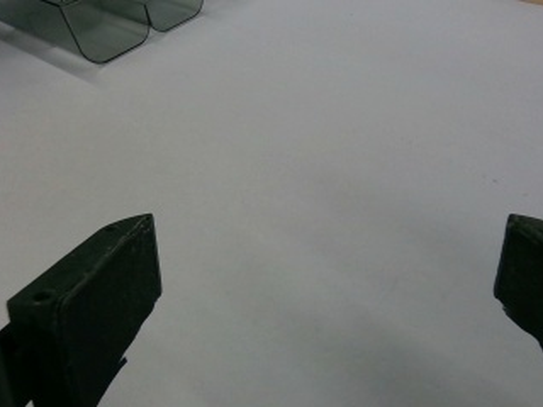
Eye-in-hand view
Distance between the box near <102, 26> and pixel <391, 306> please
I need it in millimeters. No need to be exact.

265

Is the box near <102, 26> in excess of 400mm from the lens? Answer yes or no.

No

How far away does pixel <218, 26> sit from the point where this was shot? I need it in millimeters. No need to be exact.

307

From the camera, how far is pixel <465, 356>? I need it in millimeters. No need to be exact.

123

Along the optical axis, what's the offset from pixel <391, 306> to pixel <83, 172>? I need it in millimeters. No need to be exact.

63

